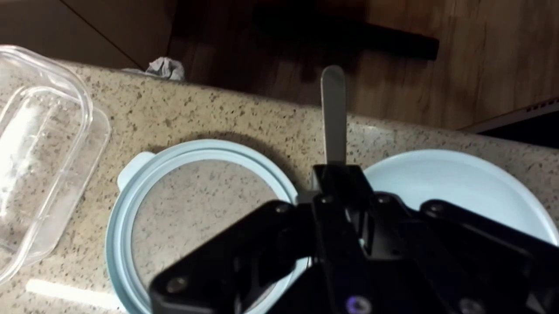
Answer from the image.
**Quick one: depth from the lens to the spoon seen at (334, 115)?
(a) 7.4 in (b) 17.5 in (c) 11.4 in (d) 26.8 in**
a

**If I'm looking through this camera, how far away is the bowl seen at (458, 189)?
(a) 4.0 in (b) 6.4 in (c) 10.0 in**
c

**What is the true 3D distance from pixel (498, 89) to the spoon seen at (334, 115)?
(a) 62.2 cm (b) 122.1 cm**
b

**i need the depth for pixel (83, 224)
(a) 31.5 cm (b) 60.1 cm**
a

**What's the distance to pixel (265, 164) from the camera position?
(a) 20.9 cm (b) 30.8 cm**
b

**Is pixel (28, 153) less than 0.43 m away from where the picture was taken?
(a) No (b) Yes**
b

